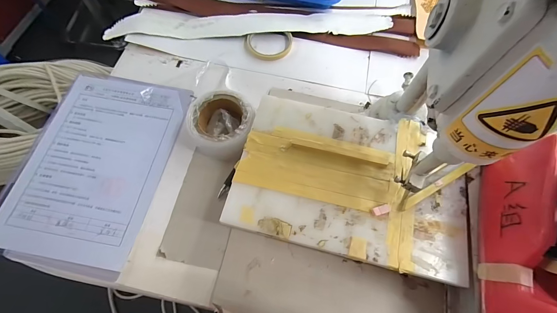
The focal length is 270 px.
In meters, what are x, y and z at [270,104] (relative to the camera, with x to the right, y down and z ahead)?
(-0.012, -0.078, 0.400)

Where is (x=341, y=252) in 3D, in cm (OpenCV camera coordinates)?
(7.5, 11.4, 32.1)

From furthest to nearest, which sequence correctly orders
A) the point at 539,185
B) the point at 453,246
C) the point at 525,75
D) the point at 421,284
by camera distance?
the point at 421,284, the point at 453,246, the point at 539,185, the point at 525,75

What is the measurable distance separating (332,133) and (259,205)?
0.476ft

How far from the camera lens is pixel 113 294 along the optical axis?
3.027 ft

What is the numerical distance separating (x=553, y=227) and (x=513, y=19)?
0.23 m

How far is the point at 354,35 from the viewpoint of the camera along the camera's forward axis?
532 millimetres

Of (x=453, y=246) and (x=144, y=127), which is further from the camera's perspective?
(x=144, y=127)

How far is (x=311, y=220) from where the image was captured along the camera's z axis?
0.34 metres

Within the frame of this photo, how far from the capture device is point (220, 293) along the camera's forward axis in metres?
0.35

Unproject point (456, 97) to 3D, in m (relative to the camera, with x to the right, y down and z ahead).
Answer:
(0.127, -0.042, 0.193)

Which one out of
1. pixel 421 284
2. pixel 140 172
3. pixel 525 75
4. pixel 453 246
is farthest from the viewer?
pixel 140 172

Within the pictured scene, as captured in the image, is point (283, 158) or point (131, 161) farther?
point (131, 161)

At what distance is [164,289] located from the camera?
1.185 feet

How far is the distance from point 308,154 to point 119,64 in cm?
39.6

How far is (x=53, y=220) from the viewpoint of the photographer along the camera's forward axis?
1.249 ft

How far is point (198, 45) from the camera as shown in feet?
1.70

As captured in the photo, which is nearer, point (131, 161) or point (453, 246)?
point (453, 246)

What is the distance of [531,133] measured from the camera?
17.0 cm

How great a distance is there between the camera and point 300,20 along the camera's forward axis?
53.2cm

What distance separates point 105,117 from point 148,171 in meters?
0.13

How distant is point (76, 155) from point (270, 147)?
0.31 meters

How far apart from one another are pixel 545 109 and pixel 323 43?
1.393 feet
